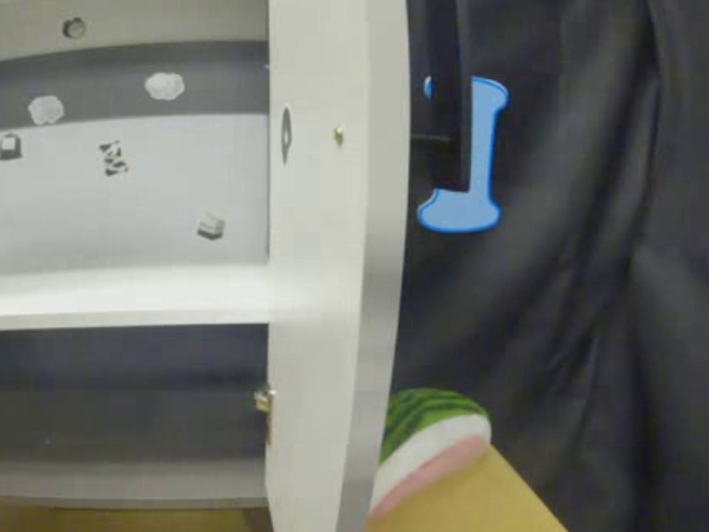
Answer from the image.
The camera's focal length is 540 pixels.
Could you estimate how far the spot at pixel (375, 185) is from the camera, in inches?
7.3 inches.
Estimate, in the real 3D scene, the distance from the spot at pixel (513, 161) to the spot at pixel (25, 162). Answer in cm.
Best guess: 76.5 centimeters.
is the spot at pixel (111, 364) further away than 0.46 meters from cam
yes
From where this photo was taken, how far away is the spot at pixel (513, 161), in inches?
About 35.0 inches from the camera.
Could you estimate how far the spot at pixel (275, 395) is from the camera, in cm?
42.3 centimeters, roughly.
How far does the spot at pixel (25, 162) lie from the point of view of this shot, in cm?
The spot at pixel (25, 162) sits about 59.9 centimeters away.
